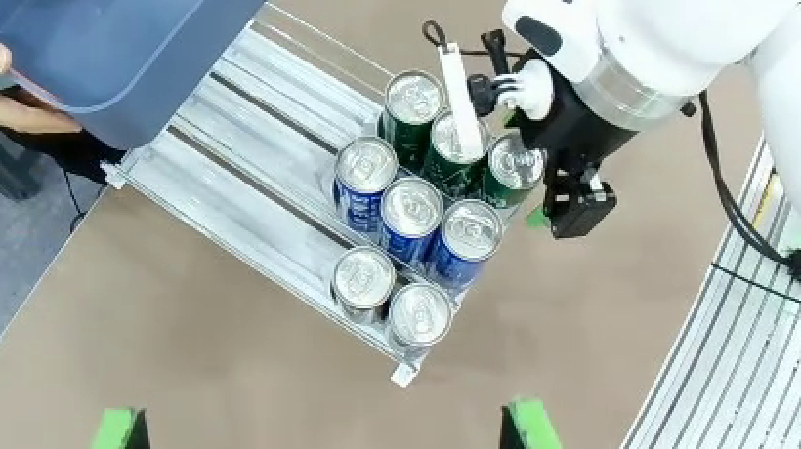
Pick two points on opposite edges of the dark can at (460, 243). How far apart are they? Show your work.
Actual size ~ 4.6 cm
Opposite edges: (437, 236), (491, 254)
Size in the image = sqrt((491 - 437)**2 + (254 - 236)**2) = 57 px
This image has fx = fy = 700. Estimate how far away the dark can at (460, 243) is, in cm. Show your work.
Distance = focal length * actual size / size in the image = 700 * 4.6 / 57 = 56.5 cm
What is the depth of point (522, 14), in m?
0.41
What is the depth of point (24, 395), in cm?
67.1
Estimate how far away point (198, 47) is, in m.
0.50
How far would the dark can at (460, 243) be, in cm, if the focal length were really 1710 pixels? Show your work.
Distance = focal length * actual size / size in the image = 1710 * 4.6 / 57 = 138.0 cm
